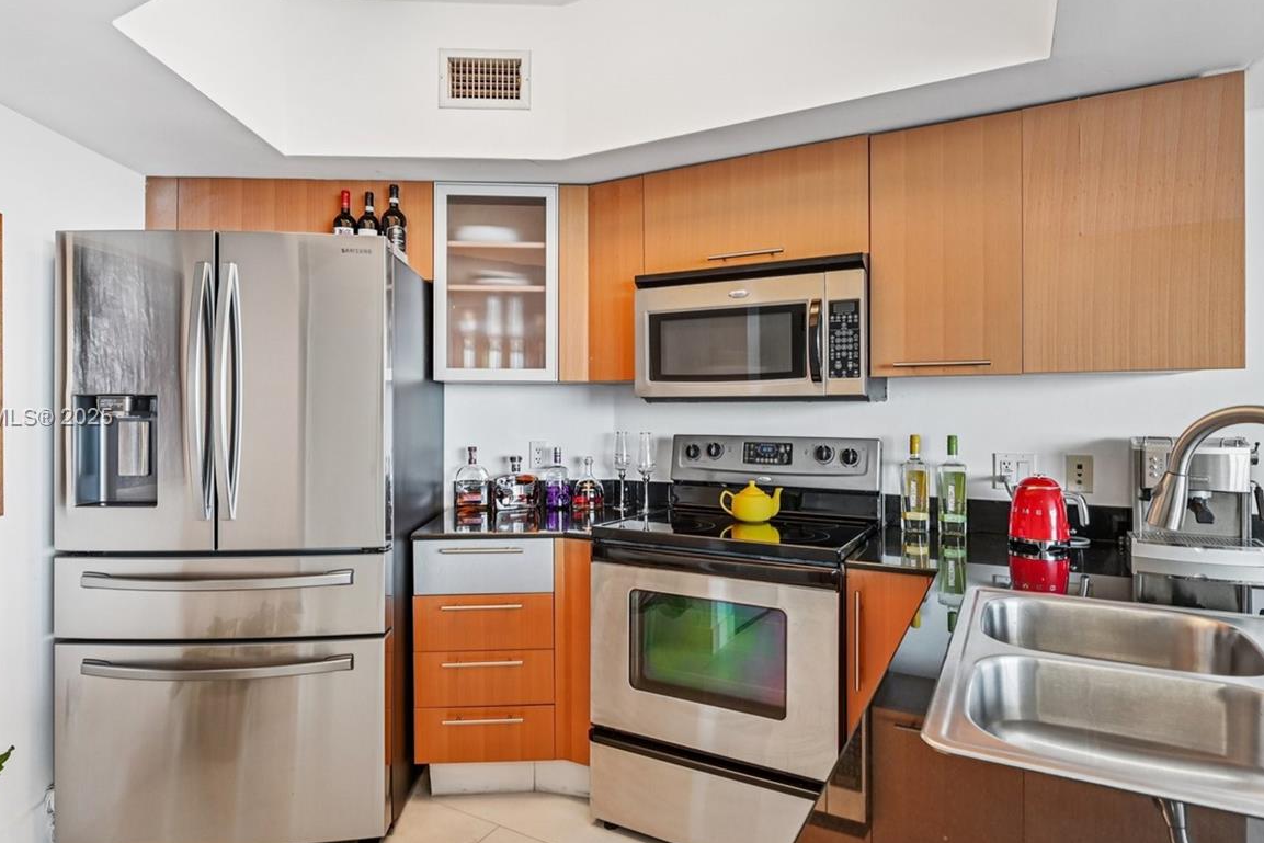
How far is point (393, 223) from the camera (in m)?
2.240
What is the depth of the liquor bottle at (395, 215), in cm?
228.0
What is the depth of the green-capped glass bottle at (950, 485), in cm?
214.0
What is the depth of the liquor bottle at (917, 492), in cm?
219.0
